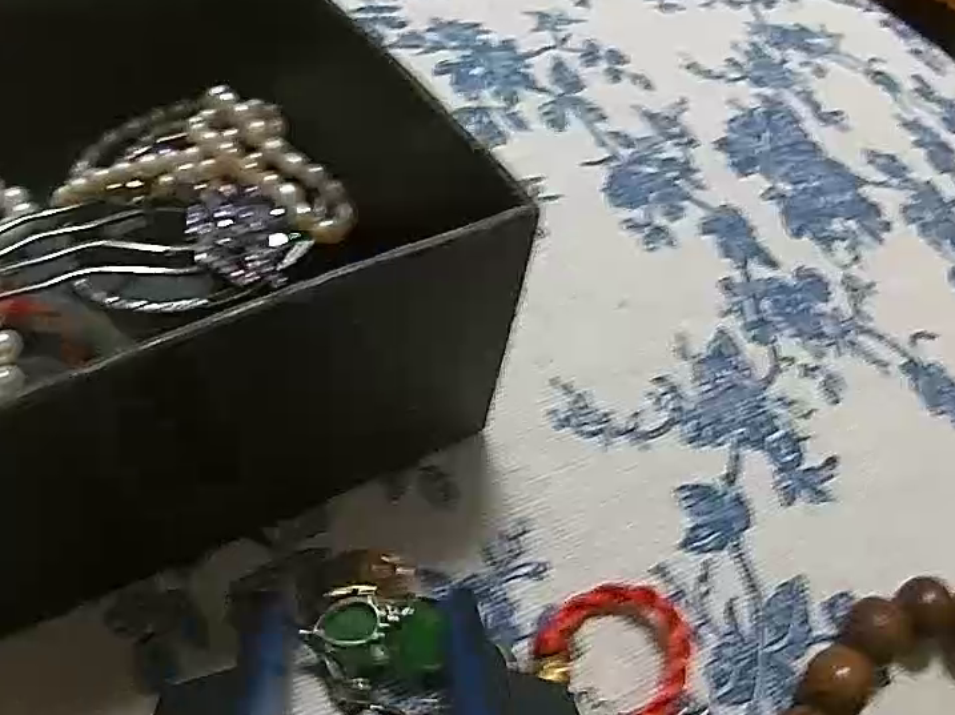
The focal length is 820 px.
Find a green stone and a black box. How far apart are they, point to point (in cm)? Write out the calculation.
Green stone: pixel (416, 643), depth ≈ 13.1 cm
Black box: pixel (223, 426), depth ≈ 11.2 cm
Offset across the image ≈ 4.6 cm
Depth offset = 13.1 - 11.2 = 1.9 cm
Straight-line distance = √(offset across the image² + depth offset²) = √(4.6² + 1.9²) = 5.0 cm
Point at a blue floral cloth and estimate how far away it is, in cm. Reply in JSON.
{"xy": [837, 337], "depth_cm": 17.5}
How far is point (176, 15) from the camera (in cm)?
18.2
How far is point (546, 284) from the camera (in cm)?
17.9
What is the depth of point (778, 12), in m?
0.277
